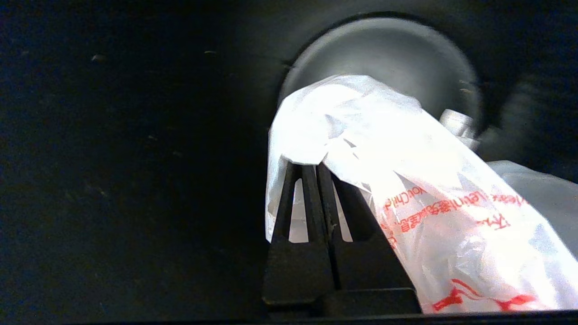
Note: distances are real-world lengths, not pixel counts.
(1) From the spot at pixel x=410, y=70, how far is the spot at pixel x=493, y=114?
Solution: 9 centimeters
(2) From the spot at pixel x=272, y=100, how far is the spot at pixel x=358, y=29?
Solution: 10 centimeters
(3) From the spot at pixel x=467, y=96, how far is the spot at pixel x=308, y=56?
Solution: 15 centimeters
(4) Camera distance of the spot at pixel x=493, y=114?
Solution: 28 centimeters
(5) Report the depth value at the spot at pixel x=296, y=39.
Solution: 28 centimeters
